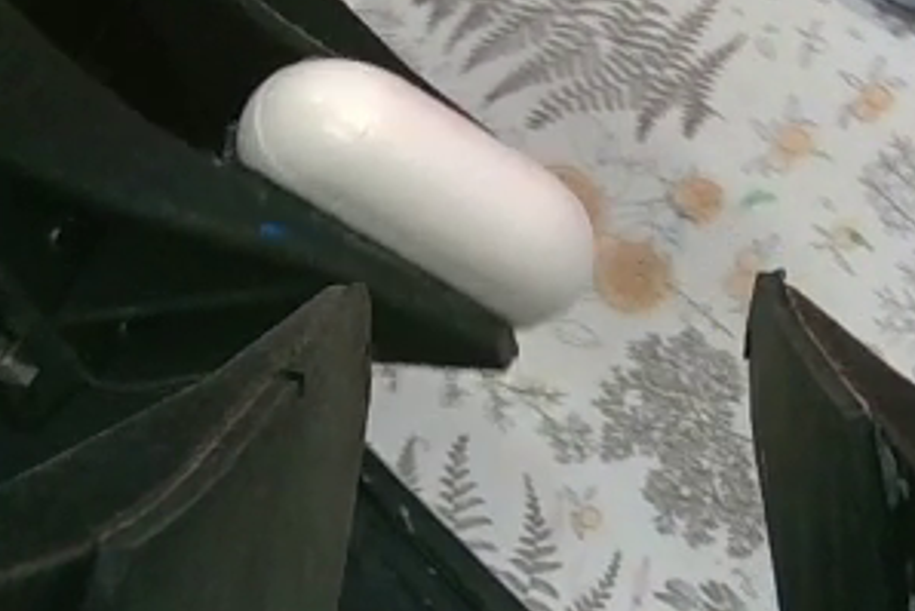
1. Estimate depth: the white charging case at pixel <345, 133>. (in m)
0.197 metres
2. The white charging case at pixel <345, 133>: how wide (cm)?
2.6 centimetres
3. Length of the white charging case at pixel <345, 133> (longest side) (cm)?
6.6 centimetres
